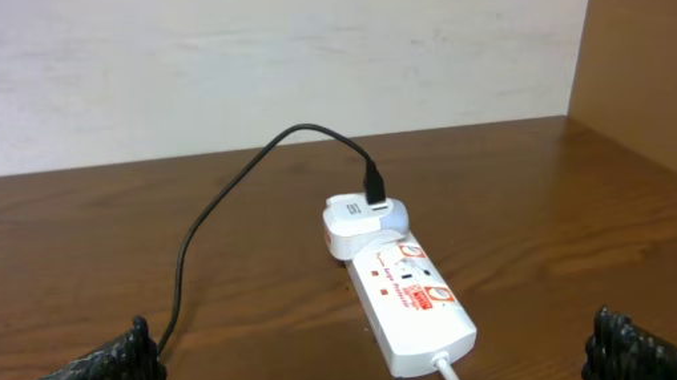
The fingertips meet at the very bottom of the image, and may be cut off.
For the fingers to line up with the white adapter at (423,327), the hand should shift 1.5 inches to the right.
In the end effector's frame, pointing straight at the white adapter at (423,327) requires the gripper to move down.
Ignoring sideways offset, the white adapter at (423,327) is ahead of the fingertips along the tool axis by 6.3 inches.
